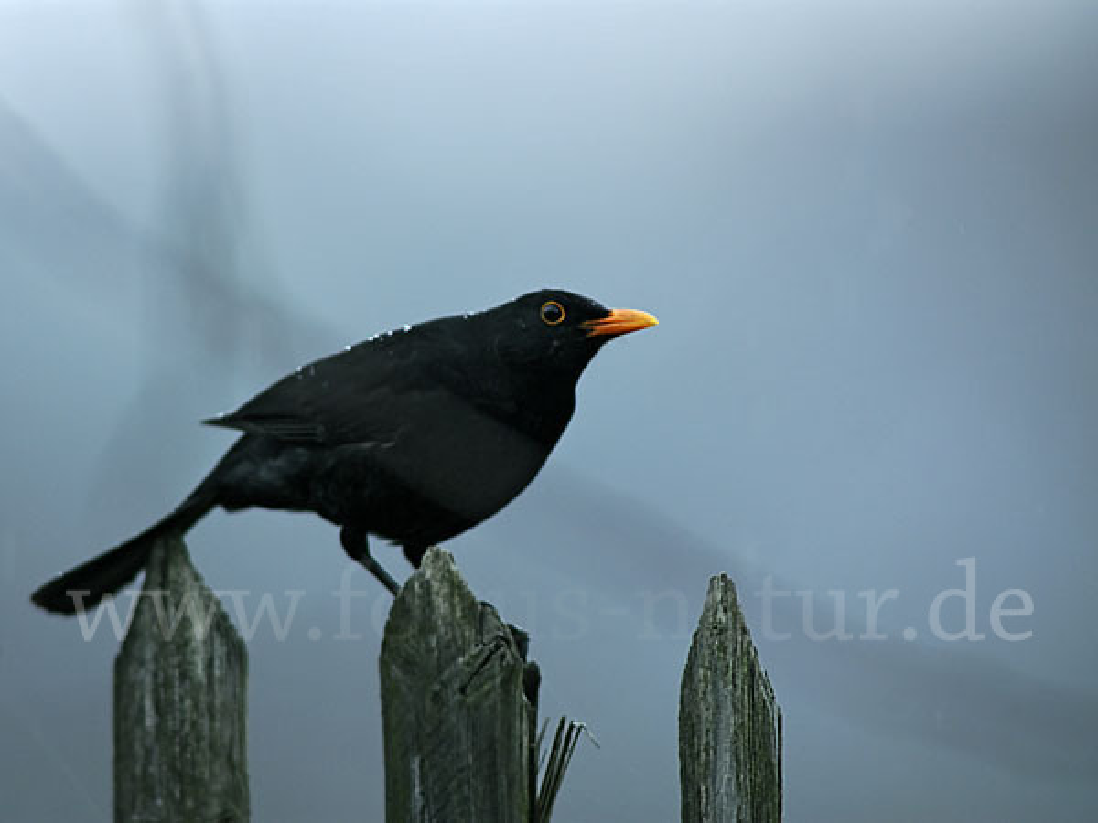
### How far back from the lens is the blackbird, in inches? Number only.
24

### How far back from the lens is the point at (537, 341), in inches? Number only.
24

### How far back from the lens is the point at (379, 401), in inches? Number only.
24

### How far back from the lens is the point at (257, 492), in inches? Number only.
24

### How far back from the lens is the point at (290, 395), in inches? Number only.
24

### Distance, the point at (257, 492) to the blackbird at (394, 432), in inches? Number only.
2

